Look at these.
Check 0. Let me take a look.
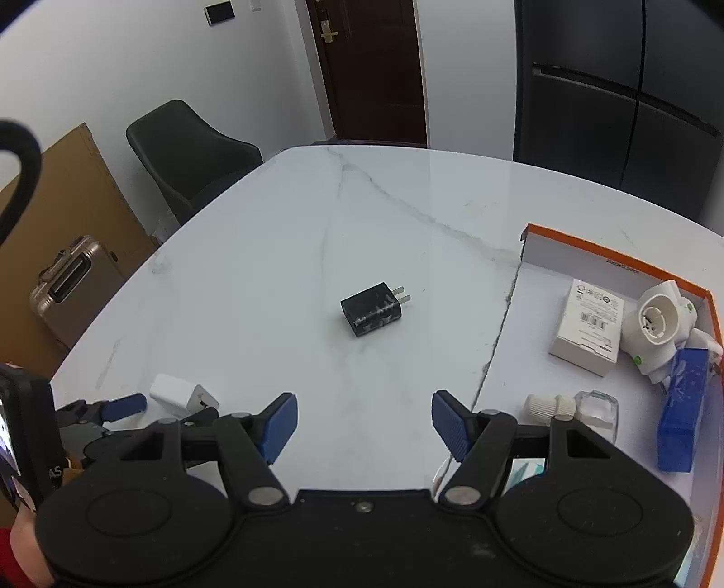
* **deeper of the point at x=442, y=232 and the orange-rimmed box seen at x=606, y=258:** the point at x=442, y=232
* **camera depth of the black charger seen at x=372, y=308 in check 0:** 287 millimetres
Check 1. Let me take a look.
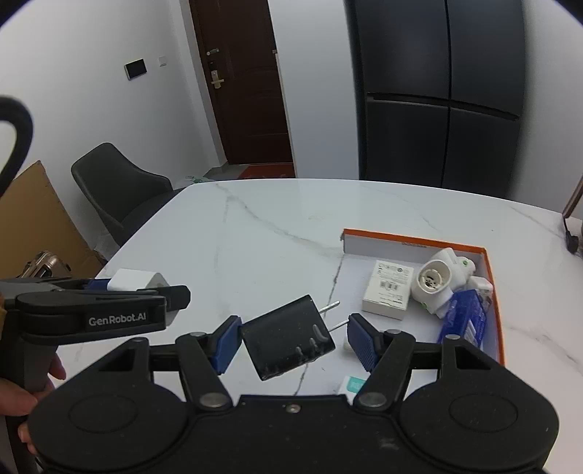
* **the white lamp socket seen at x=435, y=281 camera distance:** 313 millimetres
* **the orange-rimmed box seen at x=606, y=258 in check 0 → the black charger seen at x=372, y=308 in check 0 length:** 234 millimetres
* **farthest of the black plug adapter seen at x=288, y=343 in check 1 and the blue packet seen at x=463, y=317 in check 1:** the blue packet
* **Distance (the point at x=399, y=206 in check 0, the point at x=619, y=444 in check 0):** 363 millimetres
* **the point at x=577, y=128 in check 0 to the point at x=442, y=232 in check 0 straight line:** 995 millimetres
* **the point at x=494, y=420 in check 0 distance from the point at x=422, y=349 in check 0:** 189 millimetres
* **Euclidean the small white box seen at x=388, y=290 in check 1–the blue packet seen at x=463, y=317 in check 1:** 107 millimetres
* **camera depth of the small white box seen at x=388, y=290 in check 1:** 331 millimetres
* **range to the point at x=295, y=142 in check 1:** 1301 millimetres
